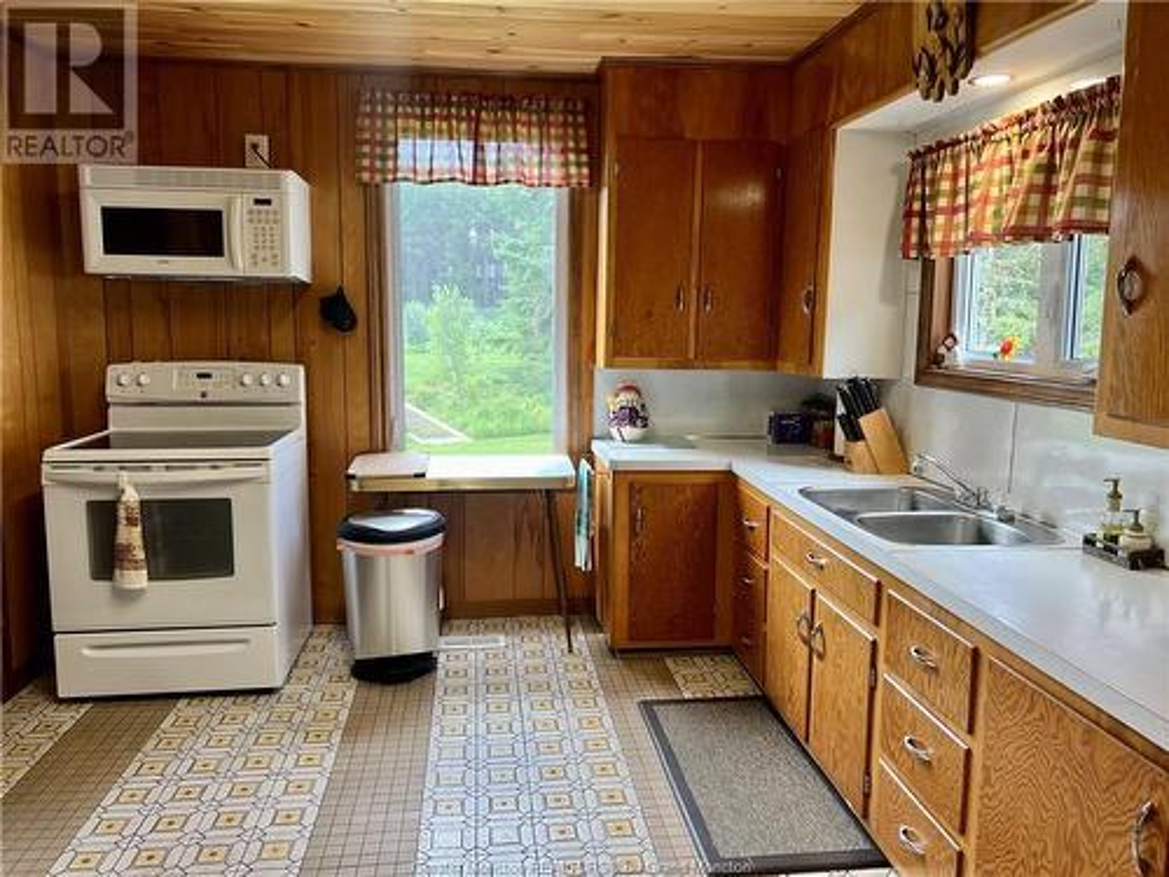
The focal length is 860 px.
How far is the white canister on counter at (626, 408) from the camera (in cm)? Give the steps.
Opposite edges: (629, 381), (629, 442)
Real size ≈ 25.7 cm
Size in pixels = 442 - 381 = 61 px
Depth = focal length · real size / size in pixels = 860 · 25.7 / 61 = 362.3 cm
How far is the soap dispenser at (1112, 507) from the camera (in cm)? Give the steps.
Opposite edges: (1117, 477), (1108, 543)
Real size ≈ 15.2 cm
Size in pixels = √((1117 - 1108)² + (543 - 477)²) = 67 px
Depth = focal length · real size / size in pixels = 860 · 15.2 / 67 = 195.1 cm
